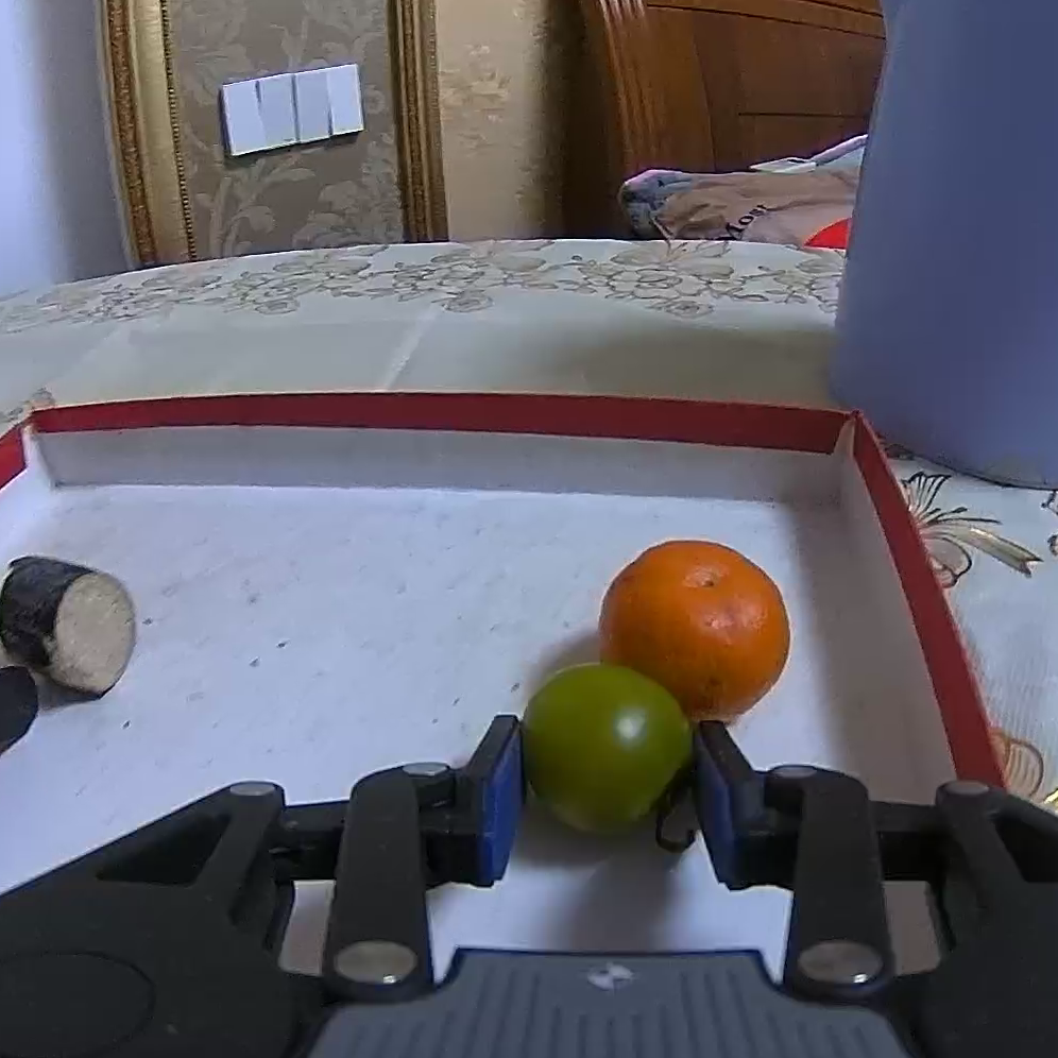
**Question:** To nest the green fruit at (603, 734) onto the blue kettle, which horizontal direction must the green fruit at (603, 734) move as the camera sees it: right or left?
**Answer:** right

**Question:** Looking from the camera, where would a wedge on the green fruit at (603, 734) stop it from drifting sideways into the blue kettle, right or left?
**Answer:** right

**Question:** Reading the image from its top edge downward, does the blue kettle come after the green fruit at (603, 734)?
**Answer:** no

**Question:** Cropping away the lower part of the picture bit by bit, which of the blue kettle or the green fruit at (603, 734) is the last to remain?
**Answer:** the blue kettle

